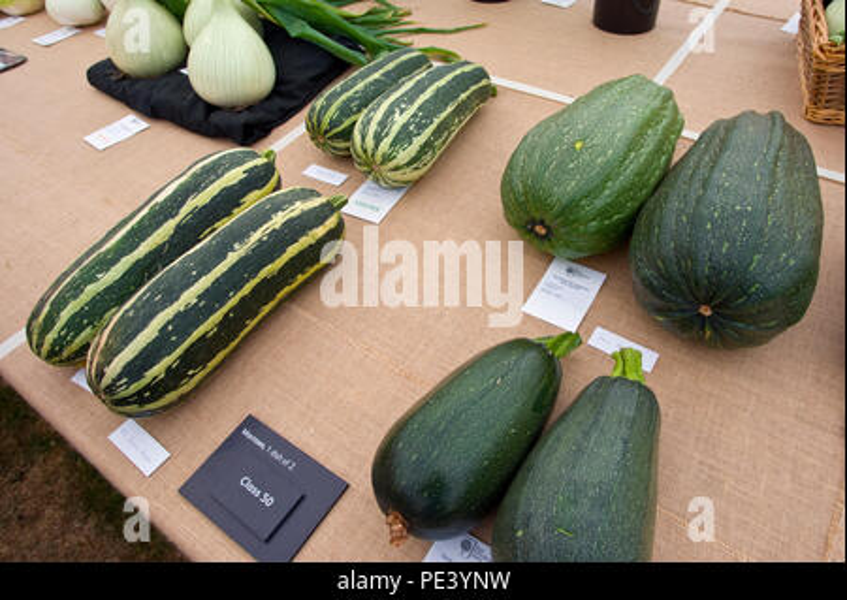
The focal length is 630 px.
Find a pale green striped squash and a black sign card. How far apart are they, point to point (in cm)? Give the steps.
Pale green striped squash: at (211, 301), depth ≈ 69.2 cm
Black sign card: at (264, 491), depth ≈ 66.4 cm
Difference in the image plane ≈ 21.2 cm
Depth difference = 69.2 - 66.4 = 2.8 cm
Distance = √(difference in the image plane² + depth difference²) = √(21.2² + 2.8²) = 21.4 cm
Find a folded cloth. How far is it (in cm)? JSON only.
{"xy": [228, 123], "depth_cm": 105.4}
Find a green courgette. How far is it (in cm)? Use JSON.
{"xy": [467, 439], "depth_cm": 57.2}
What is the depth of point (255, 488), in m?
0.669
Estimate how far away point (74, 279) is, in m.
0.720
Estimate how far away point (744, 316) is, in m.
0.623
